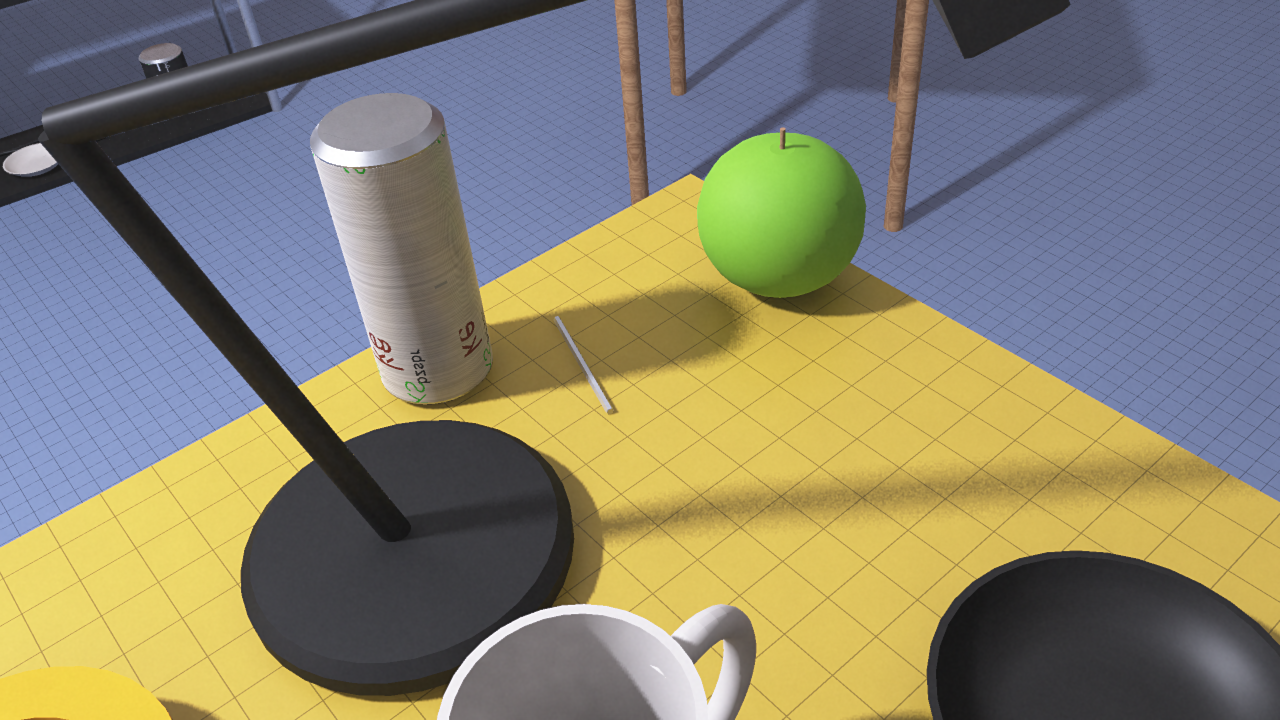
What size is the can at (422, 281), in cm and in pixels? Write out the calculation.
True span: about 13.7 cm
Opposite edges: (366, 96), (457, 397)
Span in pixels = sqrt((457 - 366)^2 + (397 - 96)^2) = 314 px
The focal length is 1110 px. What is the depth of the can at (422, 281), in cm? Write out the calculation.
Depth = focal length * true span / span in pixels = 1110 * 13.7 / 314 = 48.4 cm
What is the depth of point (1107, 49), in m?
1.992
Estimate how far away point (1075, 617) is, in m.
0.393
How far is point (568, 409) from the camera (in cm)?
49.9
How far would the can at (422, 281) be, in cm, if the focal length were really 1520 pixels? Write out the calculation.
Depth = focal length * true span / span in pixels = 1520 * 13.7 / 314 = 66.3 cm
